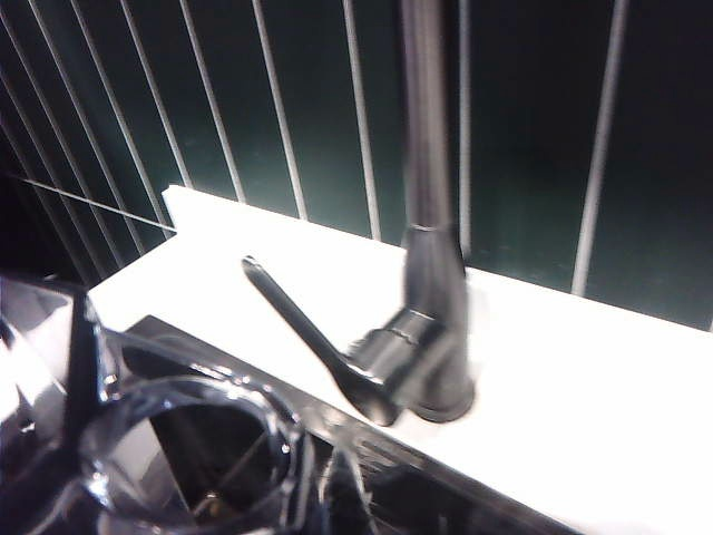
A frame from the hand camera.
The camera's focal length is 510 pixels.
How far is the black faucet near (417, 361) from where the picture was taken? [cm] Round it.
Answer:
27 centimeters
